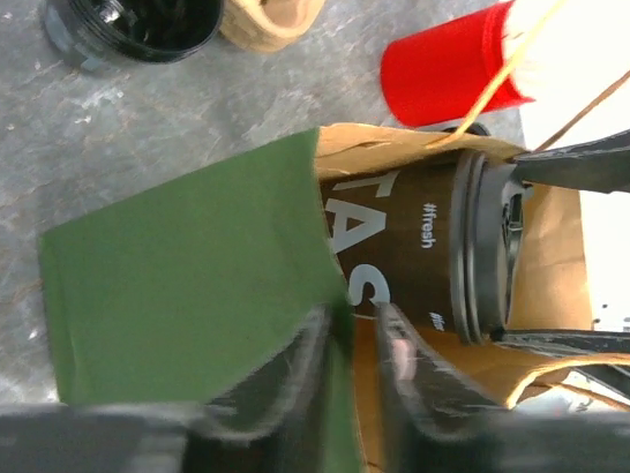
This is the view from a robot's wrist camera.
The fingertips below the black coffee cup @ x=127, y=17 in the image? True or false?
true
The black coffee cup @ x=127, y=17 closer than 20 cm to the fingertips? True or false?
false
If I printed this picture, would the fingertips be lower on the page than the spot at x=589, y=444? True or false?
false
